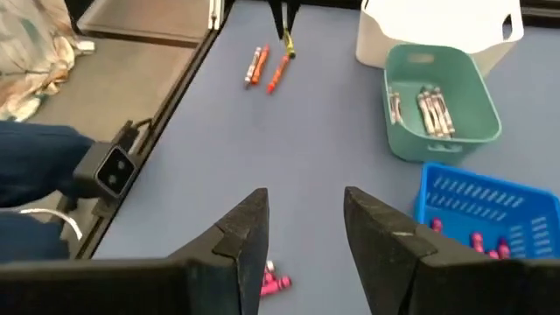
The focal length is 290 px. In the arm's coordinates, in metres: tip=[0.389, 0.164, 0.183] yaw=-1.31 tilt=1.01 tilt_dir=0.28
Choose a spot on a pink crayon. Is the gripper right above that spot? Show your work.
Pink crayon: pixel (278, 284)
Where the gripper would land: (298, 300)
Error right in the picture ≈ -0.018 m
Error up in the picture ≈ 0.012 m
Picture right, in the arm's axes = (cos(yaw), sin(yaw)) = (cos(-1.31), sin(-1.31)) = (0.258, -0.966)
Picture up, in the arm's axes = (-sin(yaw), cos(yaw)) = (0.966, 0.258)
Move = error right × picture right + error up × picture up = -0.018 × (0.258, -0.966) + 0.012 × (0.966, 0.258) = (0.007, 0.020) m
Target = tip + move = (0.389, 0.164) + (0.007, 0.020) = (0.396, 0.184) m
Distance to move = √(0.007² + 0.020²) = 0.021 m
Lined up (within 0.02 m)? 0.021 ≥ 0.02, so no
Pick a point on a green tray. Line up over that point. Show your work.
Green tray: pixel (421, 65)
Where the gripper would land: (298, 300)
Error right in the picture ≈ 0.176 m
Error up in the picture ≈ 0.276 m
Picture right, in the arm's axes = (cos(yaw), sin(yaw)) = (cos(-1.31), sin(-1.31)) = (0.258, -0.966)
Picture up, in the arm's axes = (-sin(yaw), cos(yaw)) = (0.966, 0.258)
Move = error right × picture right + error up × picture up = 0.176 × (0.258, -0.966) + 0.276 × (0.966, 0.258) = (0.312, -0.099) m
Target = tip + move = (0.389, 0.164) + (0.312, -0.099) = (0.701, 0.065) m
Distance to move = √(0.312² + (-0.099)²) = 0.327 m
Lined up before the move (within 0.02 m)? 0.327 ≥ 0.02, so no
